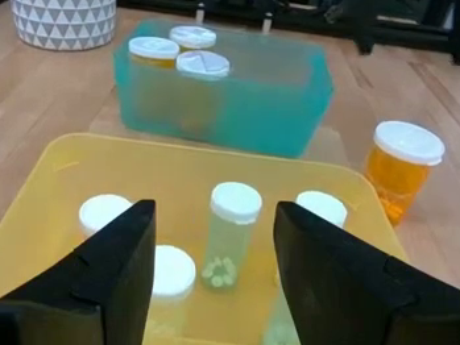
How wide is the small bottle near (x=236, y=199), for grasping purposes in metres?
approximately 0.022m
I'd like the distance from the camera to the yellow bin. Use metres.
approximately 0.263m
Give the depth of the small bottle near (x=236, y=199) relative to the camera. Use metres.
approximately 0.226m
